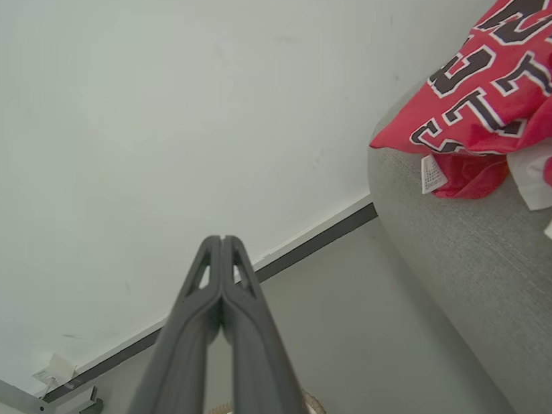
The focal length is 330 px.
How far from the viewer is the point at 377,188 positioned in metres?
0.423

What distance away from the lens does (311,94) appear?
2.029 feet

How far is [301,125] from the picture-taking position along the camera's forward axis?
645mm

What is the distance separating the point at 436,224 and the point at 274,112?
1.317ft

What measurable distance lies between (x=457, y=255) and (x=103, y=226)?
0.665m

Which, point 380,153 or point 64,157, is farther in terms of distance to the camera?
point 64,157

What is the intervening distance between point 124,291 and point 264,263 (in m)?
0.369

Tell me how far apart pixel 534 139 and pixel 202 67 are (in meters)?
0.497

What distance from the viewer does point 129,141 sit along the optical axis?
0.600 metres

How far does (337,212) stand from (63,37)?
62.1 cm

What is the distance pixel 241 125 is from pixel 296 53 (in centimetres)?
15.4

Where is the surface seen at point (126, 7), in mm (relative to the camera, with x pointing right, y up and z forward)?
(-235, 319, 497)

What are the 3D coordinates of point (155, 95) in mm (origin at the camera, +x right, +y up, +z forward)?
(-216, 201, 569)

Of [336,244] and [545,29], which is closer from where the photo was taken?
[545,29]

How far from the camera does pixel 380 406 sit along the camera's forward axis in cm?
49.8

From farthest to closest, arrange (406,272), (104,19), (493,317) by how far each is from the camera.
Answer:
(406,272)
(104,19)
(493,317)

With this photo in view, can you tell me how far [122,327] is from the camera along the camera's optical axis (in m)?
0.845

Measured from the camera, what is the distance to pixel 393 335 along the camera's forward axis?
0.569 m

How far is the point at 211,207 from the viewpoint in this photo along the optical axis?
70.1cm

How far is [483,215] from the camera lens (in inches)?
10.03

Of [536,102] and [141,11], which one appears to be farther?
[141,11]

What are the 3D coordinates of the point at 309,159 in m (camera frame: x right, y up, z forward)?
(0.063, 0.096, 0.683)

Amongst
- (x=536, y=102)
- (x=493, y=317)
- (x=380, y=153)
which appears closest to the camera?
(x=536, y=102)
